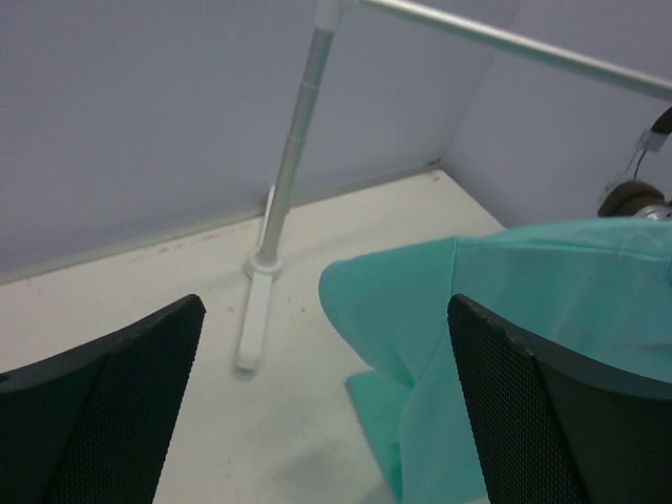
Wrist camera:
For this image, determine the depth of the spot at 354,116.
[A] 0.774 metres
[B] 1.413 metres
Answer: A
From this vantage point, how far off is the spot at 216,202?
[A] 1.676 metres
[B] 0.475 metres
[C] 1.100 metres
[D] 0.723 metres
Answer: D
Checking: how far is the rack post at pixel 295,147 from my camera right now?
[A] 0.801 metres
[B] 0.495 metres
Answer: B
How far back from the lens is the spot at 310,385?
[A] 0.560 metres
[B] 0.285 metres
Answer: A
